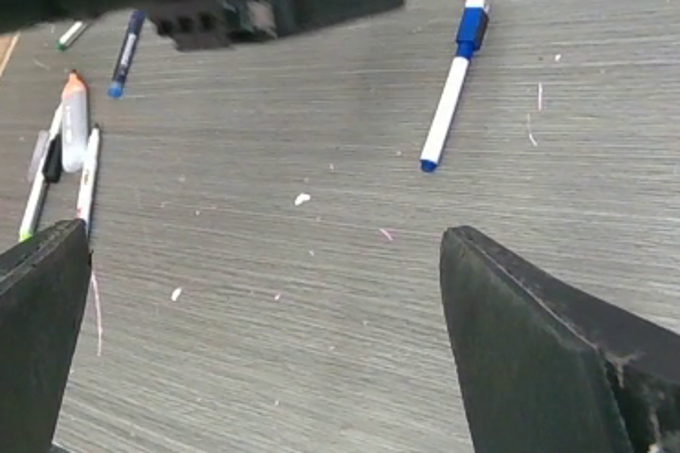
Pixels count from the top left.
> If you stood where the camera is, facing the same way, which way, right or left, would you turn your head to look straight at the slim white pen at <88, 178>?
left
> From the viewpoint of someone standing in front of the camera but facing away from the lens, on which side, left or right, does the blue-ended pen at <475, 15> sit relative to the slim white pen at <88, 178>?
right
> From the camera's perspective, if the gripper moves sideways to knock the blue-ended pen at <475, 15> aside, is the gripper side closest to the blue-ended pen at <475, 15> its left or right?
right
